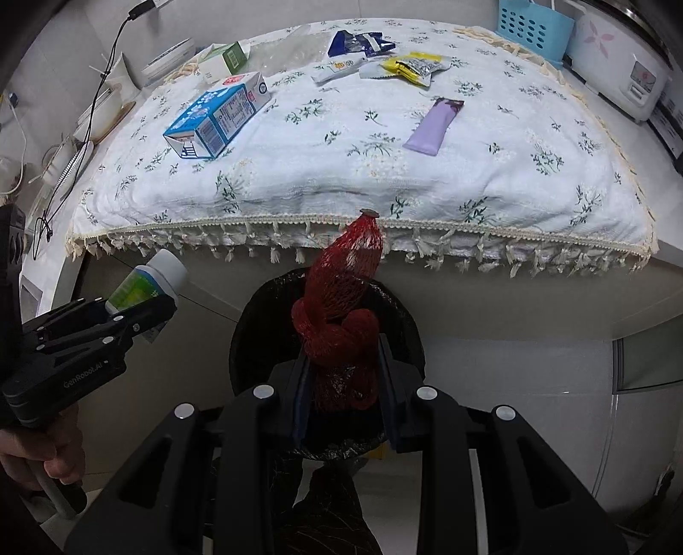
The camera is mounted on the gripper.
Find the bin. Give the pixel, then the depth in cm.
Answer: x=255, y=324, 39.2 cm
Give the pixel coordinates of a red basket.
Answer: Not in frame.
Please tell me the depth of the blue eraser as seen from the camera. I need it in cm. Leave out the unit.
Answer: Blue eraser not found.
